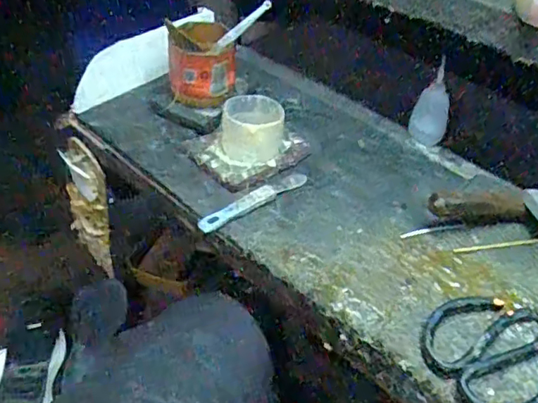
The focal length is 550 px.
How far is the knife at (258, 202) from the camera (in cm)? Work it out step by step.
Opposite edges: (198, 228), (304, 174)
Actual size parallel to the image plane ≈ 12.5 cm
Size in pixels = √((304 - 198)² + (228 - 174)²) = 119 px
Depth = focal length · actual size / size in pixels = 550 · 12.5 / 119 = 57.8 cm
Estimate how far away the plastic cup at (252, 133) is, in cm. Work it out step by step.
Opposite edges: (252, 94), (252, 164)
Actual size parallel to the image plane ≈ 7.9 cm
Size in pixels = 164 - 94 = 70 px
Depth = focal length · actual size / size in pixels = 550 · 7.9 / 70 = 62.1 cm
